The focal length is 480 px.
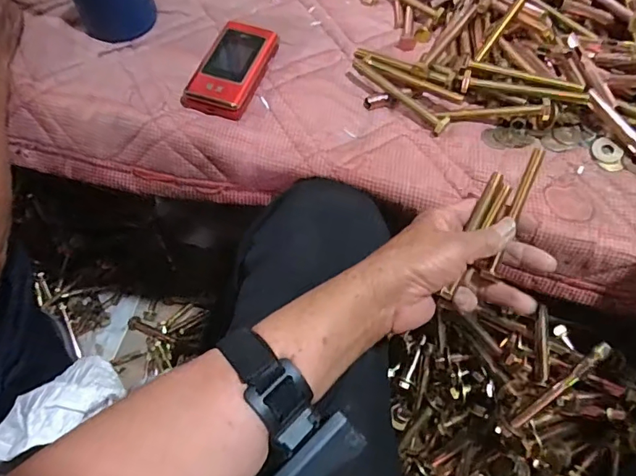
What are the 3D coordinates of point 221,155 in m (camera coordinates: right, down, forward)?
(-0.089, -0.076, 0.438)

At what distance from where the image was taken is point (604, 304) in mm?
424

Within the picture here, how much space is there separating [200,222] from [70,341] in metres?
0.302

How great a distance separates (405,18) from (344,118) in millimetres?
156

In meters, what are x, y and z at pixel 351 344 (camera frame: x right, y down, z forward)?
(0.023, 0.072, 0.324)

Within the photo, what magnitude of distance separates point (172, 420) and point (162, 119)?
279mm

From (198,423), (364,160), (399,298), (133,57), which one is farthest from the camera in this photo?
(133,57)

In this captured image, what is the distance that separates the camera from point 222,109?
17.18 inches

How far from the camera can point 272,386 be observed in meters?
0.289

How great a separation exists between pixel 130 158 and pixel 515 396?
1.377 ft

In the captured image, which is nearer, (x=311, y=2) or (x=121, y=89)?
(x=121, y=89)

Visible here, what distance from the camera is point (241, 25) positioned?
0.475m

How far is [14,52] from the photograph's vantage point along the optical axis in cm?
48.0

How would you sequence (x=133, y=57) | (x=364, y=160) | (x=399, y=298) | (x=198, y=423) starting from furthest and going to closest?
1. (x=133, y=57)
2. (x=364, y=160)
3. (x=399, y=298)
4. (x=198, y=423)

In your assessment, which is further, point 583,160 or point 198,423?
point 583,160

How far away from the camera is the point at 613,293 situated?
1.341 ft

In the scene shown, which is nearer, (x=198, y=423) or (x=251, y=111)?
(x=198, y=423)

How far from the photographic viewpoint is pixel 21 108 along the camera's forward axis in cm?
47.0

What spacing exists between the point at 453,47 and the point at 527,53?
0.233ft

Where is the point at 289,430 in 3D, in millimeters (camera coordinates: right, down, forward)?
(-18, 121, 301)

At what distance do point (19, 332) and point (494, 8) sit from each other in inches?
22.05

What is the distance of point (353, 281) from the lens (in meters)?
0.325

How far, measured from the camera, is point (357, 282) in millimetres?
324
